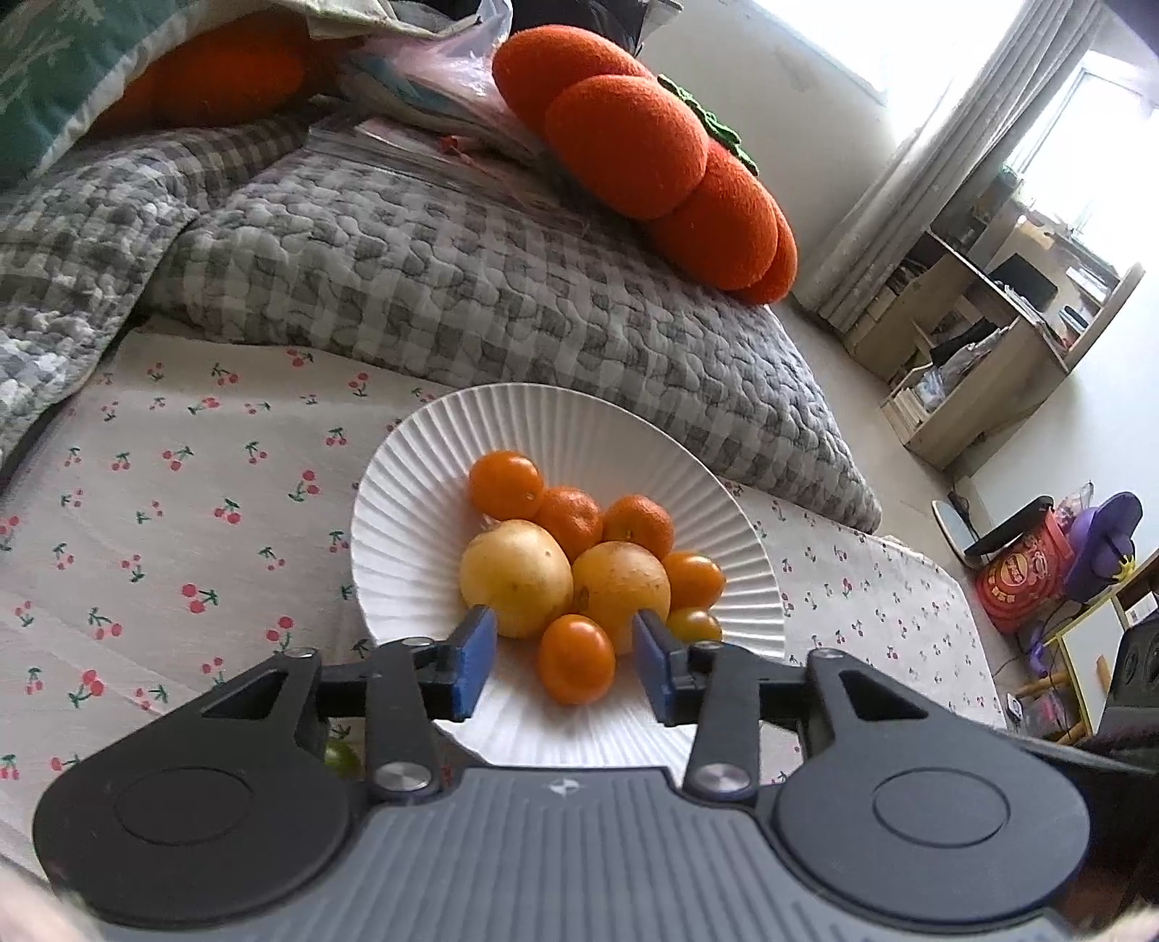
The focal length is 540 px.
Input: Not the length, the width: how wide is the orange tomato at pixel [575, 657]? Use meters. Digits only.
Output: 0.031
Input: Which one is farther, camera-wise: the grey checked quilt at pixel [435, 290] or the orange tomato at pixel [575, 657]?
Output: grey checked quilt
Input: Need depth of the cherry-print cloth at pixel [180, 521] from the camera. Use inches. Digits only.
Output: 7.8
